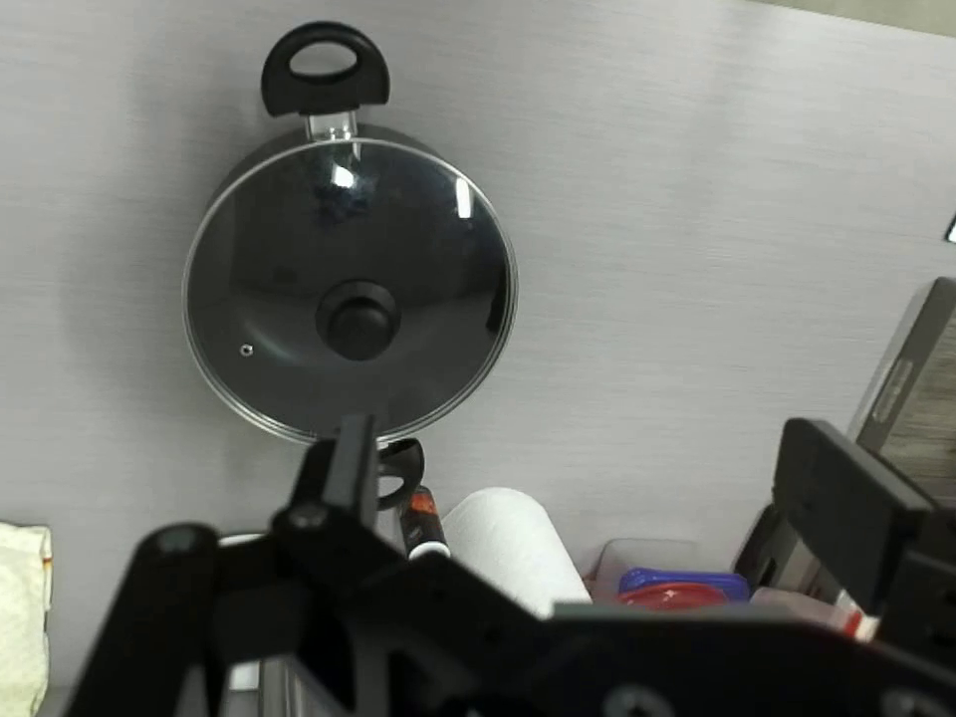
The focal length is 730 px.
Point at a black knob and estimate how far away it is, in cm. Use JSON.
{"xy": [358, 317], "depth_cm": 51.8}
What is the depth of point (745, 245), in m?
0.703
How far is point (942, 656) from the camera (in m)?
0.082
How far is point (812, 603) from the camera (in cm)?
88.8
